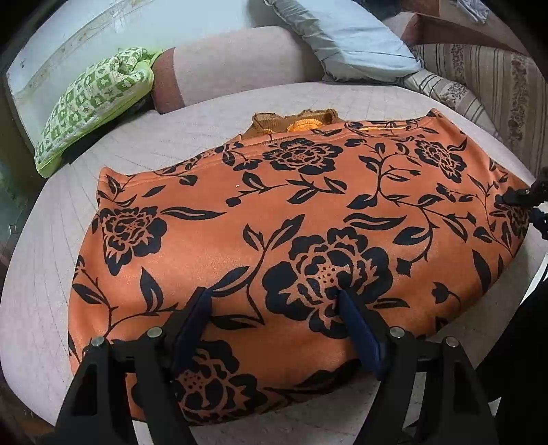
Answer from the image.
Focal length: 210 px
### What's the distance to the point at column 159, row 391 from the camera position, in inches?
Around 1.7 inches.

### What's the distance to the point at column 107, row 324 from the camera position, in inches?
Around 3.7 inches.

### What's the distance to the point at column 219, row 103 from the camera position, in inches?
Around 16.4 inches.

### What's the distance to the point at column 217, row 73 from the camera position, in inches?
Around 17.8 inches.

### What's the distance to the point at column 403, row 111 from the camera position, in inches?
Around 12.5 inches.

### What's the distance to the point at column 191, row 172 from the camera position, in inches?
Around 7.2 inches.

